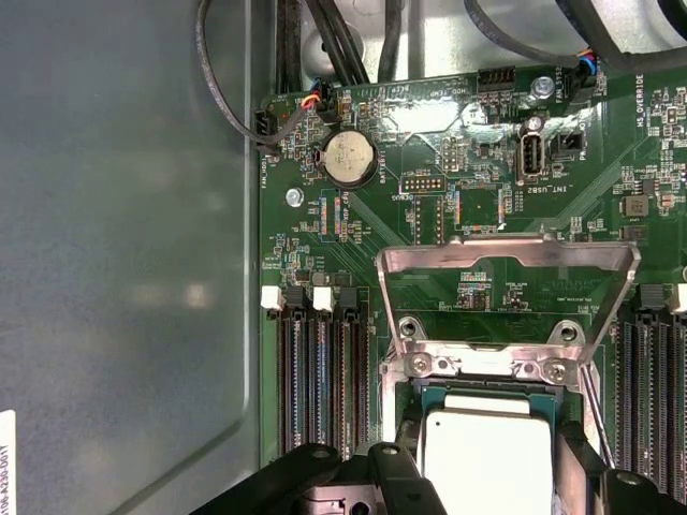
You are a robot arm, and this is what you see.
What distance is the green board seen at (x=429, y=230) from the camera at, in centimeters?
Around 14.0 cm.
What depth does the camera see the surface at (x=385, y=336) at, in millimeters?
Roughly 145 mm from the viewpoint.
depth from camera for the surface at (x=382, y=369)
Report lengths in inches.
Around 5.7 in.
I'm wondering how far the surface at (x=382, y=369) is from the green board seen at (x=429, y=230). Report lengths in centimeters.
roughly 4.9 cm
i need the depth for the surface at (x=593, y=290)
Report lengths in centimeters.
Its depth is about 12.6 cm.
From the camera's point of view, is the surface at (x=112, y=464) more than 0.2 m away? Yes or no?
No
